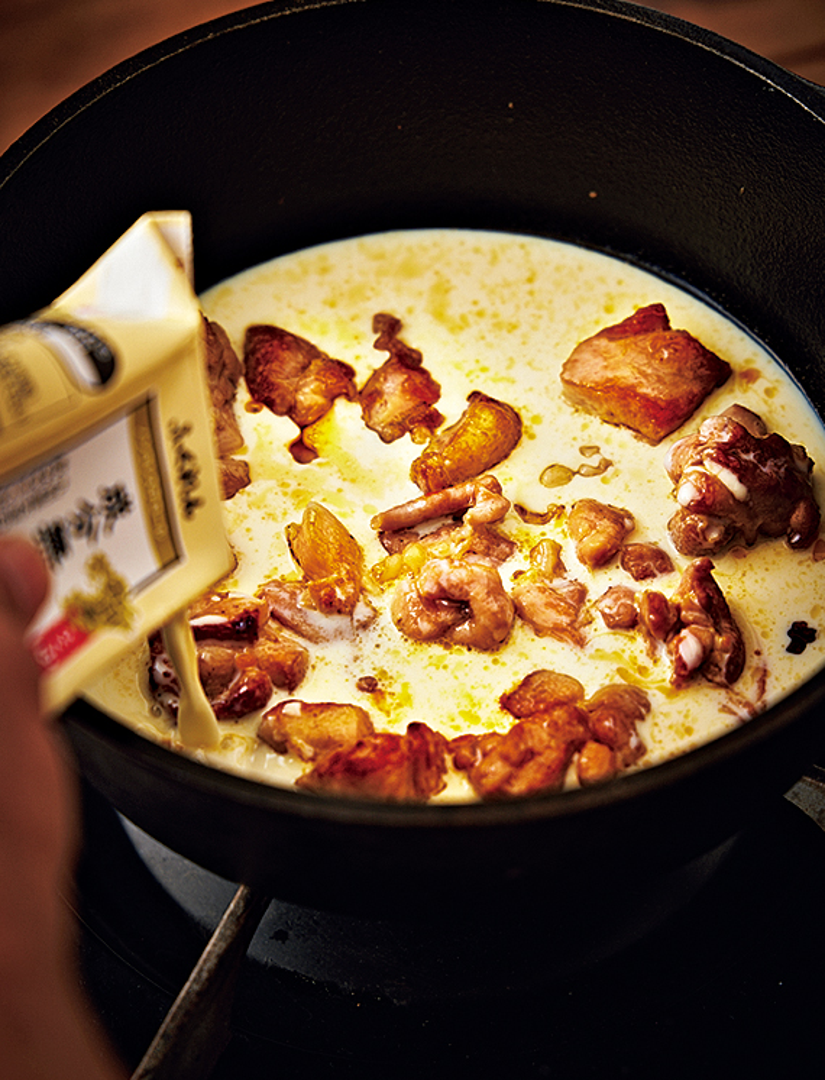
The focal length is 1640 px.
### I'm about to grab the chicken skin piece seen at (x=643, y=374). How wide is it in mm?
38 mm

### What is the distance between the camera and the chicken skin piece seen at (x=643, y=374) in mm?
466 mm

